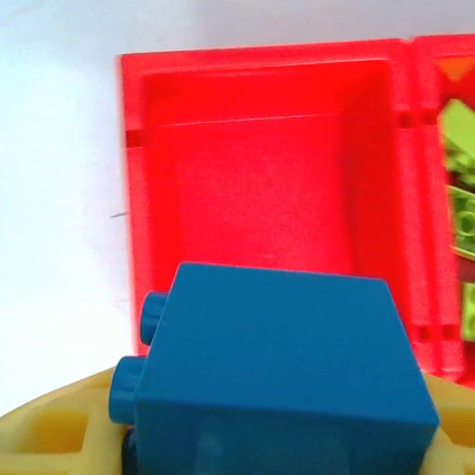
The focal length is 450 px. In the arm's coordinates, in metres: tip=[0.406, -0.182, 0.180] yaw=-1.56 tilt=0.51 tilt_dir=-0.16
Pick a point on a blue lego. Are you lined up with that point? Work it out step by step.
Blue lego: at (276, 383)
Where the gripper would land: (264, 386)
Error right in the image ~ -0.002 m
Error up in the image ~ 0.012 m
Image right, in the arm's axes = (cos(yaw), sin(yaw)) = (cos(-1.56), sin(-1.56)) = (0.011, -1.000)
Image up, in the arm's axes = (-sin(yaw), cos(yaw)) = (1.000, 0.011)
Move = error right * image right + error up * image up = -0.002 * (0.011, -1.000) + 0.012 * (1.000, 0.011) = (0.012, 0.002) m
Goal = tip + move = (0.406, -0.182) + (0.012, 0.002) = (0.418, -0.180) m
Distance to move = sqrt(0.012**2 + 0.002**2) = 0.012 m
Lined up (within 0.02 m)? 0.012 < 0.02, so yes
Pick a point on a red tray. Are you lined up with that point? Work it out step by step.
Red tray: at (292, 157)
Where the gripper would land: (264, 386)
Error right in the image ~ 0.032 m
Error up in the image ~ 0.081 m
Image right, in the arm's axes = (cos(yaw), sin(yaw)) = (cos(-1.56), sin(-1.56)) = (0.011, -1.000)
Image up, in the arm's axes = (-sin(yaw), cos(yaw)) = (1.000, 0.011)
Move = error right * image right + error up * image up = 0.032 * (0.011, -1.000) + 0.081 * (1.000, 0.011) = (0.081, -0.031) m
Goal = tip + move = (0.406, -0.182) + (0.081, -0.031) = (0.487, -0.213) m
Distance to move = sqrt(0.081**2 + (-0.031)**2) = 0.087 m
Lined up (within 0.02 m)? 0.087 >= 0.02, so no
